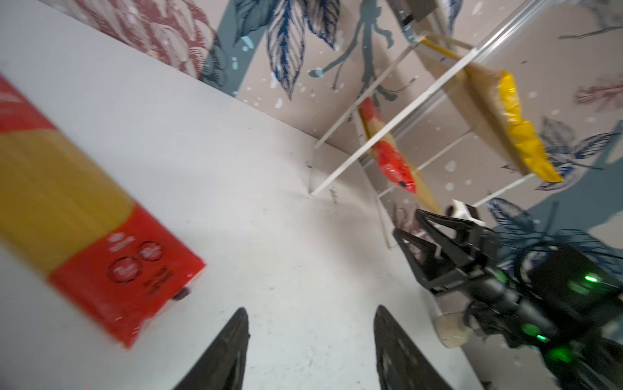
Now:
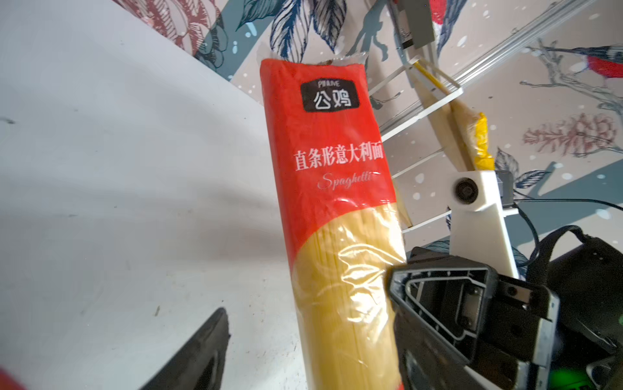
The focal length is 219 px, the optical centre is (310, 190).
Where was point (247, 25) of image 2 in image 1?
[243, 39]
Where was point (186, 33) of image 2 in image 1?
[188, 58]
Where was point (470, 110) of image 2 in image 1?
[490, 71]
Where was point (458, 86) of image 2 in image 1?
[470, 48]
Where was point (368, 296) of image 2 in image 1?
moved
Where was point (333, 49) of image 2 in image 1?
[332, 46]
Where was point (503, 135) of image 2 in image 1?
[547, 101]
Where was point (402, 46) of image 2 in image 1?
[404, 25]
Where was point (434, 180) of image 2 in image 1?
[468, 166]
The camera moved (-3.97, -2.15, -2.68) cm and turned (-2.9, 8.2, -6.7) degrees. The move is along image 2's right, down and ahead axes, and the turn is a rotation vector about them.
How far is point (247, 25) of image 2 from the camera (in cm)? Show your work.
In image 1: (243, 39)
Lens distortion: small, but non-square pixels can throw off triangulation
Estimated depth ~ 45.5 cm
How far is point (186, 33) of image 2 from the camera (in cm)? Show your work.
In image 1: (188, 58)
Lens distortion: small, but non-square pixels can throw off triangulation
Estimated depth ~ 42.5 cm
